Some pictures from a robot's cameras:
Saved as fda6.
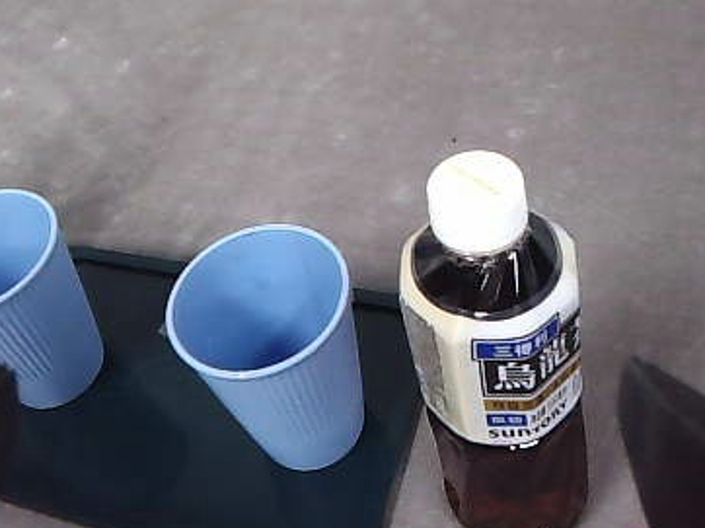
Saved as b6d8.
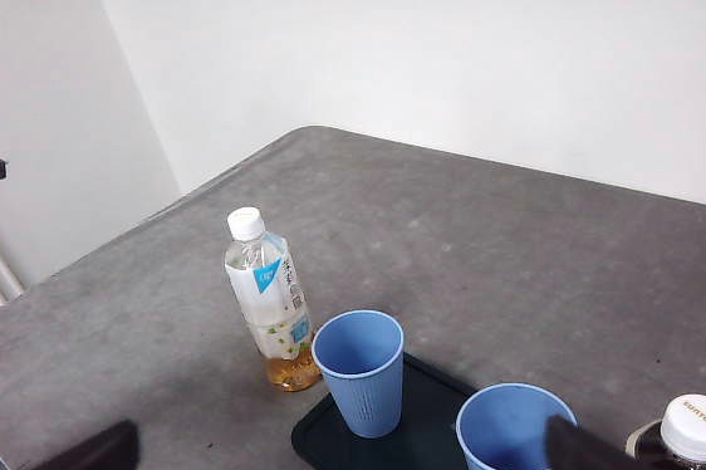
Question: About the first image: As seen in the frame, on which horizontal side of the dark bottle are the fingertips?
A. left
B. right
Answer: A

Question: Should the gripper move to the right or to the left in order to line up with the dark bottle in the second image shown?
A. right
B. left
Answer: A

